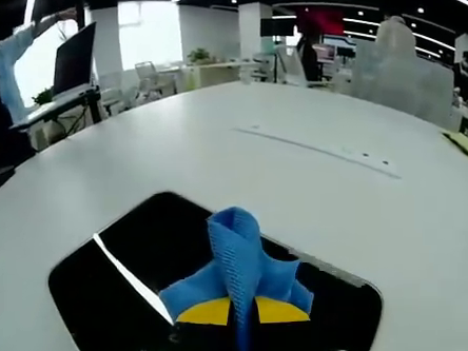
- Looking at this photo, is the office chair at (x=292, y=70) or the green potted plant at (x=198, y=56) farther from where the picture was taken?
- The green potted plant
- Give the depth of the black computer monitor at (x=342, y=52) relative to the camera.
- 4868 mm
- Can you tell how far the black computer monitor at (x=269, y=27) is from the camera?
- 2867 mm
